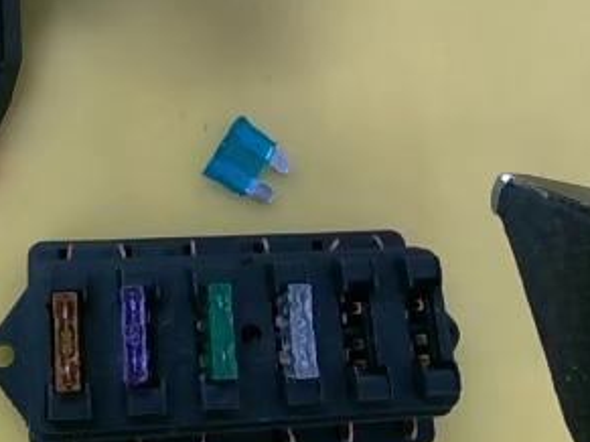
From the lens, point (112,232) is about 7.8 in away.
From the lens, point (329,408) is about 6.7 in away.
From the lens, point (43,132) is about 7.8 in away.
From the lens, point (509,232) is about 4.4 in away.
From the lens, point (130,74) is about 8.2 in away.
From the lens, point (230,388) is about 6.5 in away.
